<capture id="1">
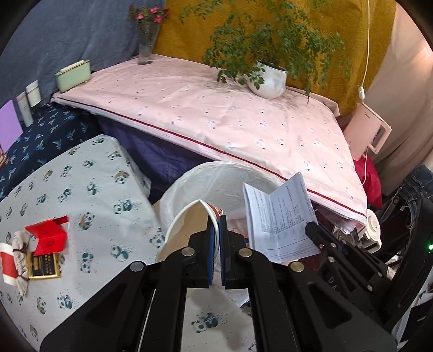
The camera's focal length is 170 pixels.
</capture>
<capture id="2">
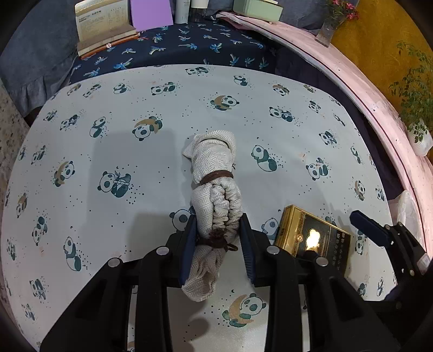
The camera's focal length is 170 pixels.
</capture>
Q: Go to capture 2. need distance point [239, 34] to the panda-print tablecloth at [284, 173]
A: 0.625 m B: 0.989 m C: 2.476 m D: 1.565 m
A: A
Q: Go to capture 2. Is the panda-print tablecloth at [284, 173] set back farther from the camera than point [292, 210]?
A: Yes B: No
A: A
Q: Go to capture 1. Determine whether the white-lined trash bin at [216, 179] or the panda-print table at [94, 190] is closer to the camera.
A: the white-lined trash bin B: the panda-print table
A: B
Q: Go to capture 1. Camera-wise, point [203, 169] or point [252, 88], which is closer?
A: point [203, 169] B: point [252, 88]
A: A
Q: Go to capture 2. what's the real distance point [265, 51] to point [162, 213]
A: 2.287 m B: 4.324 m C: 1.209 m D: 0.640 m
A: D
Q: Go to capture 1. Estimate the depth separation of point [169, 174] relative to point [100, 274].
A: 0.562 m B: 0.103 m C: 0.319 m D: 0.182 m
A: A
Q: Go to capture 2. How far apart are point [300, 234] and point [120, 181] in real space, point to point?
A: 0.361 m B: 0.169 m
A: B
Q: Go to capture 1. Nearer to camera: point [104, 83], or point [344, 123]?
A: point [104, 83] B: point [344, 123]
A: A
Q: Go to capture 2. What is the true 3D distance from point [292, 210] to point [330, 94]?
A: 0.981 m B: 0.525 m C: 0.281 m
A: B
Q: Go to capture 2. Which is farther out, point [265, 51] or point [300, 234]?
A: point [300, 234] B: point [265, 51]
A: B
